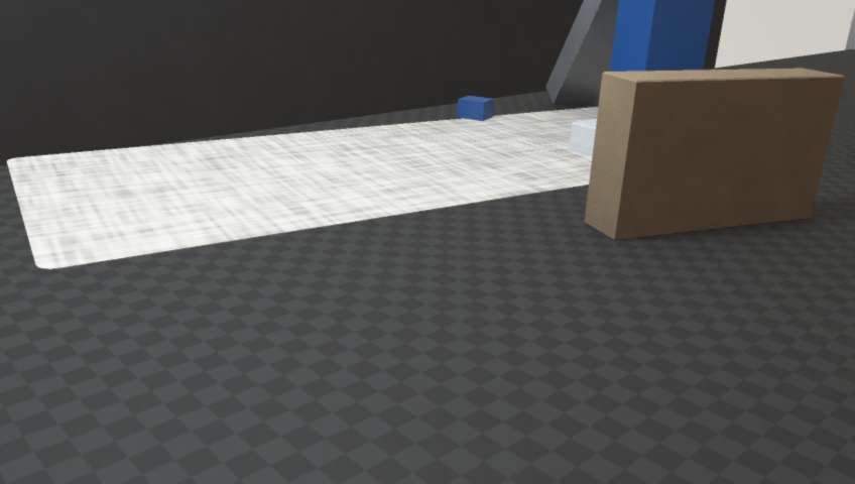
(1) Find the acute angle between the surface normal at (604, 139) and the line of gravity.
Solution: 90 degrees.
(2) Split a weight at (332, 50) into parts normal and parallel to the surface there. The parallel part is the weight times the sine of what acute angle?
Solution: 90 degrees.
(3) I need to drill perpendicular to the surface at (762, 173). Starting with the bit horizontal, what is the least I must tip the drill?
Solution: 0 degrees.
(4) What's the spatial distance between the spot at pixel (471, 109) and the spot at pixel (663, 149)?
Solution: 30.8 cm.
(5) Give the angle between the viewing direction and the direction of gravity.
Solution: 69 degrees.
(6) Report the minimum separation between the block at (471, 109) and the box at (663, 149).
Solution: 26.5 cm.
